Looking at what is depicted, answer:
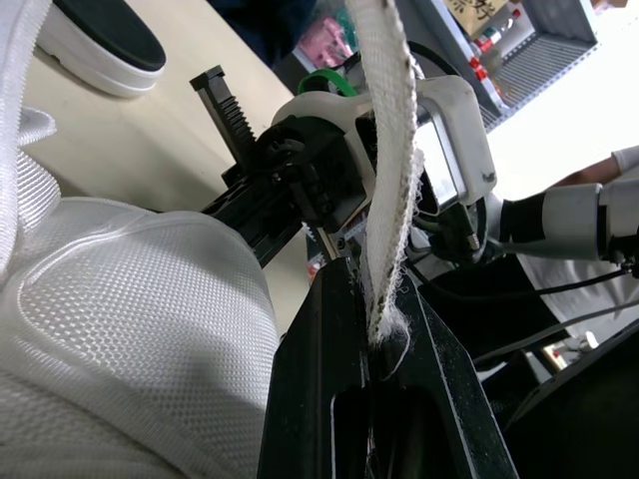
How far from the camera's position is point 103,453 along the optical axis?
0.069 m

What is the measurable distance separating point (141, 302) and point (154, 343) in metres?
0.011

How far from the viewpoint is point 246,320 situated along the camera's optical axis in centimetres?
11.2

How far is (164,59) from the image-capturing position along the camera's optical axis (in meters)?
0.268

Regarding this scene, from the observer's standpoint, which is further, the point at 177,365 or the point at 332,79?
the point at 332,79

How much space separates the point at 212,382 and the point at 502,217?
12.51 inches

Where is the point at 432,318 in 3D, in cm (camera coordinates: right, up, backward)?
(1.9, -1.4, -6.8)

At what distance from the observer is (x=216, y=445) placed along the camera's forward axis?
7.4 cm

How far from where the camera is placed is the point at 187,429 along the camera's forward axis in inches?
2.87

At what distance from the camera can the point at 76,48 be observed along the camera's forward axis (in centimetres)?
20.8

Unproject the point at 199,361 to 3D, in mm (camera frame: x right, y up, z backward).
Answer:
(-27, -27, -86)

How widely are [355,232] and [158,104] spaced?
7.37 inches

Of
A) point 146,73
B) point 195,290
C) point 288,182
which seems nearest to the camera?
point 195,290

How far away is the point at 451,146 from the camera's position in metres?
0.150

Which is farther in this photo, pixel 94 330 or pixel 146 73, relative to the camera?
pixel 146 73

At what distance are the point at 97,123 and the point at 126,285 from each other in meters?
0.174

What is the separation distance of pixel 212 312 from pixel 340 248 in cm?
8.7

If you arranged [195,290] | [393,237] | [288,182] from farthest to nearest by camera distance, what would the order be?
[288,182], [195,290], [393,237]

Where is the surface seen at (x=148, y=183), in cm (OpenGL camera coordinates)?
(-10.0, 3.2, -22.3)

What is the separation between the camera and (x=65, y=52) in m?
0.206

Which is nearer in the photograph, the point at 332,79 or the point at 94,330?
the point at 94,330

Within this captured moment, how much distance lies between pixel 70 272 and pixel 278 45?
97.4cm

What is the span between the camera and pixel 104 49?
21.9 centimetres
